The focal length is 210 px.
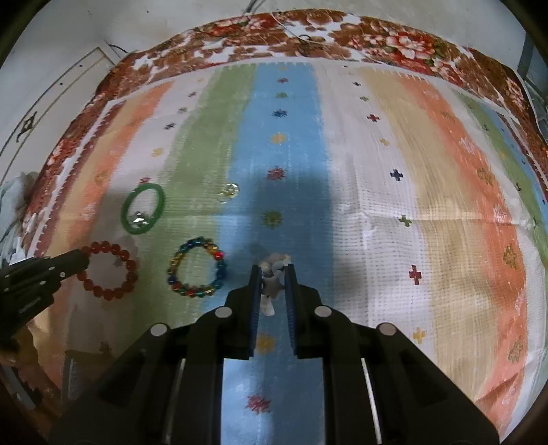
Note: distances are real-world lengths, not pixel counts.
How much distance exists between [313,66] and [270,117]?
228mm

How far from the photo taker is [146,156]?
0.29 m

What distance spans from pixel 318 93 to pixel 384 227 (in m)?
0.26

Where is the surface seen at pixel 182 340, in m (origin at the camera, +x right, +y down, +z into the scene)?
(-0.035, 0.046, 0.066)

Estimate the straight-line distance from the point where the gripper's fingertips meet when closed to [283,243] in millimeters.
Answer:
71

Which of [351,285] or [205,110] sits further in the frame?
[205,110]

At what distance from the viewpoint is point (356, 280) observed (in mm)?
173

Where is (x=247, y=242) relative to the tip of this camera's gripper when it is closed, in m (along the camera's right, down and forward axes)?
(-0.027, -0.016, 0.074)

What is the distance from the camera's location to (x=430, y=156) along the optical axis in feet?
0.74

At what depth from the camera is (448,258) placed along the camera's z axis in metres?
0.17

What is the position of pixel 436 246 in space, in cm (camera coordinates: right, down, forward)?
(17.2, 2.7, 17.4)

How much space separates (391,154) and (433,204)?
8.4 cm

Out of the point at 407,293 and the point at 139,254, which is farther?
the point at 139,254

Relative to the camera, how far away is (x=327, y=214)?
0.675ft

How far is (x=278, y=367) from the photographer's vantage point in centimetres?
14.6

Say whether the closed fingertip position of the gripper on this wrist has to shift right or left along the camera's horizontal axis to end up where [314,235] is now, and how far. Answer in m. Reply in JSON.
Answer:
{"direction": "right", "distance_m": 0.038}

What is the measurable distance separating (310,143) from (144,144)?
283 mm

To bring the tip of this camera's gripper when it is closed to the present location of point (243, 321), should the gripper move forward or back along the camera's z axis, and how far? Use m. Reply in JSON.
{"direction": "back", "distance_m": 0.054}

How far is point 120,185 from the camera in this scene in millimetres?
269

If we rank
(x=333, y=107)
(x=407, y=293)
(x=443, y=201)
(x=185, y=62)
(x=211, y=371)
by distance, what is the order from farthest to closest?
(x=185, y=62), (x=333, y=107), (x=443, y=201), (x=407, y=293), (x=211, y=371)

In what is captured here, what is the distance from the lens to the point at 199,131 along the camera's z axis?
0.962ft

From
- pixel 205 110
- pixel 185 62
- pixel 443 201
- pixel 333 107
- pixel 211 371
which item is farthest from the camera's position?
pixel 185 62

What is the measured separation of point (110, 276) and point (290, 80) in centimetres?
43.7

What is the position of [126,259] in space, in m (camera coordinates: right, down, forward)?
(-0.180, 0.047, 0.209)

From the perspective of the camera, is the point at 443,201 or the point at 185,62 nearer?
the point at 443,201

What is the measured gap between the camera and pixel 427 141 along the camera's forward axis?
239mm

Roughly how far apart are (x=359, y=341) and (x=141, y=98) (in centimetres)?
65.2
